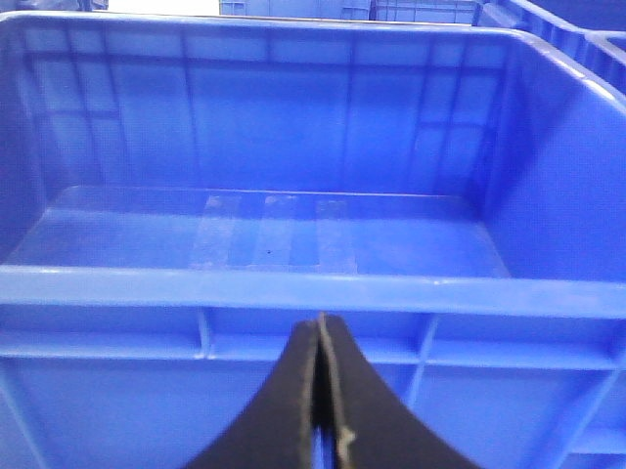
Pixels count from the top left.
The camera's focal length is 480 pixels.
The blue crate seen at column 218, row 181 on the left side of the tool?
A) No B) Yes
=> B)
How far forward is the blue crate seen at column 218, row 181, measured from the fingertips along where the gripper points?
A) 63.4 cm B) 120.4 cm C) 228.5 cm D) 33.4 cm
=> D)
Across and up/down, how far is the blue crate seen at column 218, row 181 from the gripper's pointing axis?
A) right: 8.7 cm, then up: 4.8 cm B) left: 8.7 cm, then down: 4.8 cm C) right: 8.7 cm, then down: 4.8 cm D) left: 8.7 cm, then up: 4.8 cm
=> B)
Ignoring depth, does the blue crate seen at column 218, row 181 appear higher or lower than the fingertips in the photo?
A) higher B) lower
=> A)
